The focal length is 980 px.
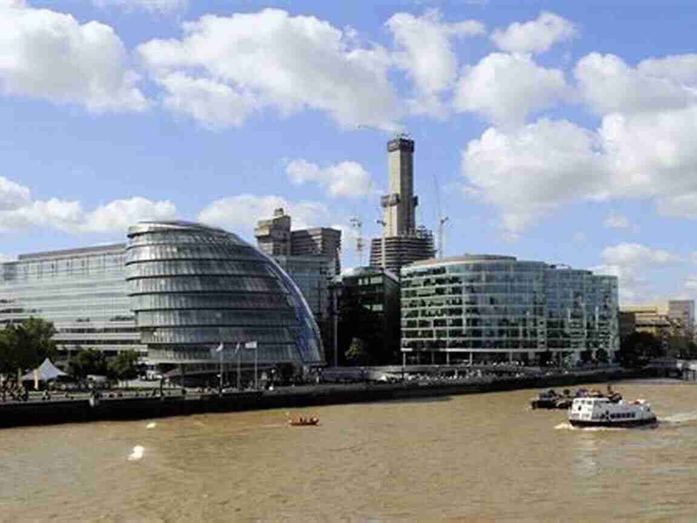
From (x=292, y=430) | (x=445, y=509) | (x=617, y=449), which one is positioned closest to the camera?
(x=445, y=509)

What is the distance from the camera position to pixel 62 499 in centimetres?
4165

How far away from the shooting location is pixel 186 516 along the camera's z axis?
37793mm

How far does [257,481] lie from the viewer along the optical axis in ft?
151

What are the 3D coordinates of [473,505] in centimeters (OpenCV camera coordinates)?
(502, 979, 3950)

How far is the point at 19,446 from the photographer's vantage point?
59229mm

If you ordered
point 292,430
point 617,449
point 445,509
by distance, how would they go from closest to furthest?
point 445,509 → point 617,449 → point 292,430

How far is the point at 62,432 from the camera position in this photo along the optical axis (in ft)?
220

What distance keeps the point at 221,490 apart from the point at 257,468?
6553 millimetres

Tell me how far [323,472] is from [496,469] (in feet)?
28.7

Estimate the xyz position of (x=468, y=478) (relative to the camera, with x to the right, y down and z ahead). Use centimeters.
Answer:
(568, 1027, 4656)

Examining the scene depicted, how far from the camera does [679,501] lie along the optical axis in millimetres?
40002

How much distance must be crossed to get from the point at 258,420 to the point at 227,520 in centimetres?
4227

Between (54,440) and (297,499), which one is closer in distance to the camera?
(297,499)

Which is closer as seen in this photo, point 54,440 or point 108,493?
point 108,493

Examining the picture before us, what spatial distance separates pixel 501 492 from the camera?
139ft

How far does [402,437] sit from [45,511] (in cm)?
3058

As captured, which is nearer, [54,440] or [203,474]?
[203,474]

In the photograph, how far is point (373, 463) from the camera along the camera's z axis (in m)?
52.0

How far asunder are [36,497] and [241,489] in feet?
28.8

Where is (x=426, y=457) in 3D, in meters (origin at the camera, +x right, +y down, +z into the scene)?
(4.32, 10.87, 54.47)

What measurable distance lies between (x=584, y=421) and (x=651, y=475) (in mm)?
26329

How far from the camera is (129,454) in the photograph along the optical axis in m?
55.9
